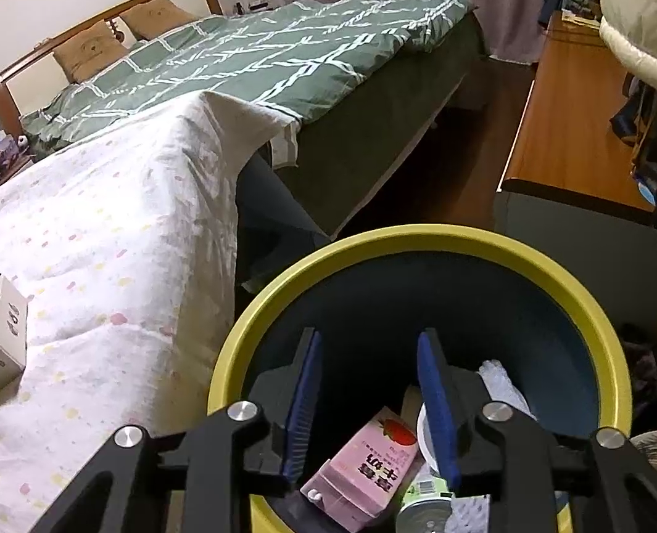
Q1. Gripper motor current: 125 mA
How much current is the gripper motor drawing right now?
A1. The gripper motor is drawing 125 mA.

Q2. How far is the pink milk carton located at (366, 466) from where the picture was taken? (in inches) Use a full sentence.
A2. From the lens, the pink milk carton located at (366, 466) is about 9.0 inches away.

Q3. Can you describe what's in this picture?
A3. A gripper reaches into a dark bin with a yellow rim holding a pink carton and other trash, in a bedroom with a bed and a surface draped in a spotted white cloth.

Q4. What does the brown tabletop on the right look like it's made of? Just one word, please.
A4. Wood

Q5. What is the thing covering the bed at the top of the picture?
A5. It is a green bedspread with a white line pattern.

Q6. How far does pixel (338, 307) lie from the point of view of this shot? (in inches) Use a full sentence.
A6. Along the camera's viewing axis, pixel (338, 307) is 10.7 inches out.

